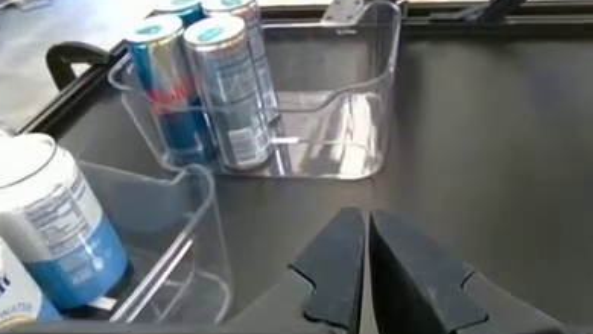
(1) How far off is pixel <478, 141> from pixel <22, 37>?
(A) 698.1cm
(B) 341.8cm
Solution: B
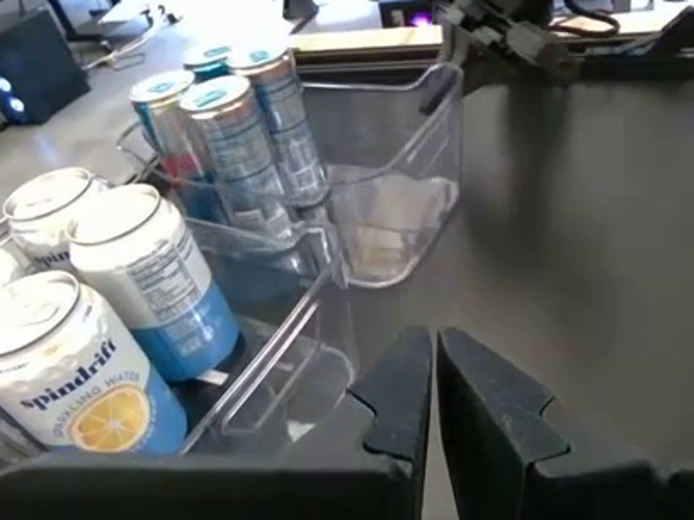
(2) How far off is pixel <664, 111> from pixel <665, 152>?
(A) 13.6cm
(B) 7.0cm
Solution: B
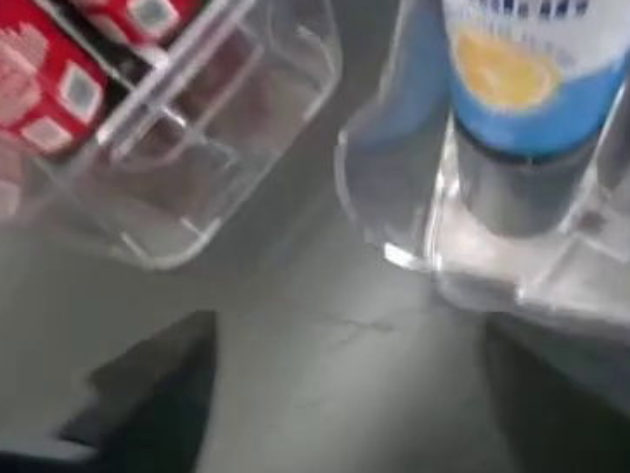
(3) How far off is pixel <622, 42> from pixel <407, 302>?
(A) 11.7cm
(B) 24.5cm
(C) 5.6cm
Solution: A
